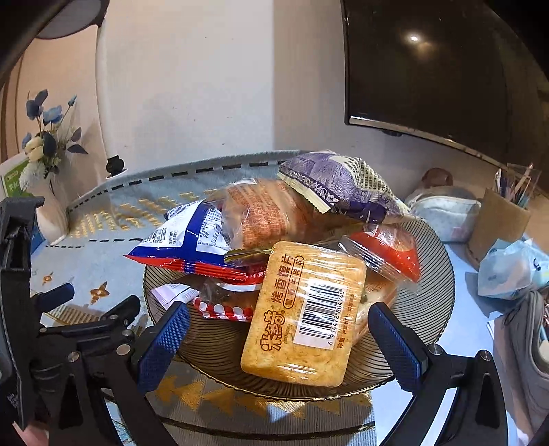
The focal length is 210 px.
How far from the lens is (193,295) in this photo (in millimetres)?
151

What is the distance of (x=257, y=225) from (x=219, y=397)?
131mm

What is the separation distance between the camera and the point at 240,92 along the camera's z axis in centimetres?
27.3

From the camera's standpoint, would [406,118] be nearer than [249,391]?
No

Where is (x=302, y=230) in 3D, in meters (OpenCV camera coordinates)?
(0.019, -0.008, 0.151)

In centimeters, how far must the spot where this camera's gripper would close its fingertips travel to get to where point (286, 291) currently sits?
2.8

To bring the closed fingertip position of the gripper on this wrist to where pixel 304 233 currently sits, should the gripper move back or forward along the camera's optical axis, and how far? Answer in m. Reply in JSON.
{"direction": "forward", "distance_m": 0.023}

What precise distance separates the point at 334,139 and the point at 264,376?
34.2cm

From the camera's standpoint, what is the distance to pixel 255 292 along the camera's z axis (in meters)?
0.142

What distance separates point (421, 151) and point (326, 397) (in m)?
0.421

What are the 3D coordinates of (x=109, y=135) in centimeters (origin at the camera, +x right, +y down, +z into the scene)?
(-27.0, -17.2, 22.7)

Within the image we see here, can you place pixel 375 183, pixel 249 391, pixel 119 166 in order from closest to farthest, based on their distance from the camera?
1. pixel 249 391
2. pixel 375 183
3. pixel 119 166

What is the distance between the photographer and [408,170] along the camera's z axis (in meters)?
0.330

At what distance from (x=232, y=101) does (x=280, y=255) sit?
300 millimetres

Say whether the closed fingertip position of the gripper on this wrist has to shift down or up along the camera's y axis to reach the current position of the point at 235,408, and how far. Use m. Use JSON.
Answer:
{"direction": "down", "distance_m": 0.082}

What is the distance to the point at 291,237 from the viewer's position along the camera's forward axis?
147 millimetres

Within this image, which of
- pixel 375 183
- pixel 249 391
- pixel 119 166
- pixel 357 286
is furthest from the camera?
pixel 119 166

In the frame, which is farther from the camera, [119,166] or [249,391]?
[119,166]

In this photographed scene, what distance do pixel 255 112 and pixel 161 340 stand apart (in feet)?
1.096

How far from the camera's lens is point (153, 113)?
283 mm

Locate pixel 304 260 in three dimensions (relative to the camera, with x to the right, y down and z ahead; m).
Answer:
(0.015, 0.010, 0.110)

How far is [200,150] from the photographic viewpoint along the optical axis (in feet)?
1.075

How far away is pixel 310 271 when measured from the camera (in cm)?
10.8

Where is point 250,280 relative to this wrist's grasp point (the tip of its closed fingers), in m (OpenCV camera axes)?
(-0.019, -0.011, 0.012)

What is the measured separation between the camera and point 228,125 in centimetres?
30.5

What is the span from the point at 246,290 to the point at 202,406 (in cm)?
9.8

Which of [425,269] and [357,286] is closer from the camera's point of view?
[357,286]
